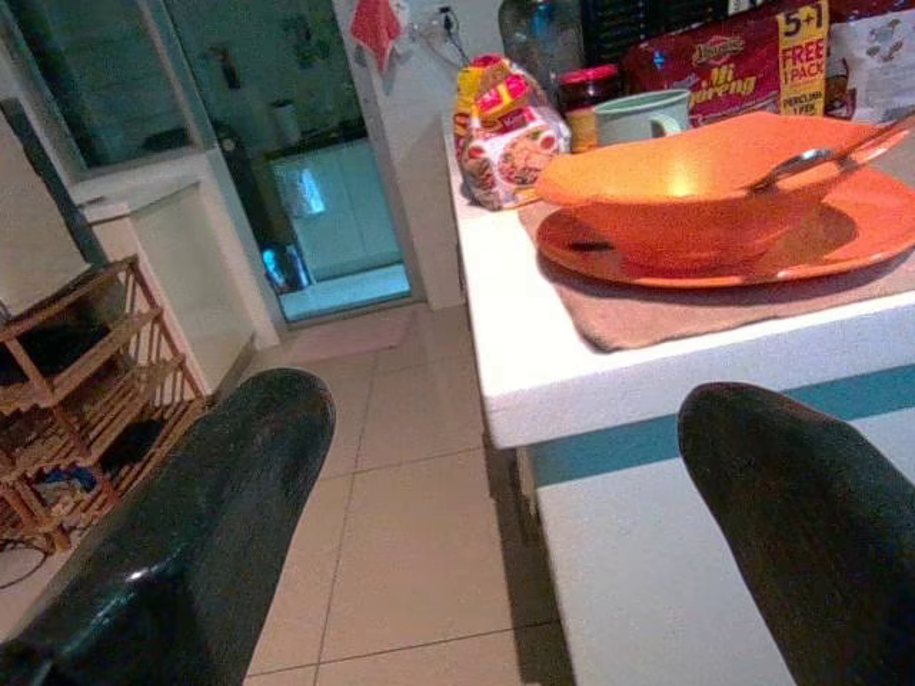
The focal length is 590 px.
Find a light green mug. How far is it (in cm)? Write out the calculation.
Pixel: (642, 113)
Endpoints: (594, 124), (687, 108)
Size in pixels = sqrt((687 - 594)**2 + (124 - 108)**2) = 94 px
Real size ~ 7.5 cm
Depth = focal length * real size / size in pixels = 590 * 7.5 / 94 = 47.1 cm
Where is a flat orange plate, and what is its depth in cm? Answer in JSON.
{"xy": [844, 235], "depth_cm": 32.6}
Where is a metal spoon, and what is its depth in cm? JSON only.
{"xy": [815, 156], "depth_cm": 25.8}
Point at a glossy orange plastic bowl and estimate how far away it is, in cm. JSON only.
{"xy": [685, 180], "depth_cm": 40.5}
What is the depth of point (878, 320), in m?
0.266
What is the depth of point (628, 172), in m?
0.410
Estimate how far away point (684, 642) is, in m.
0.393
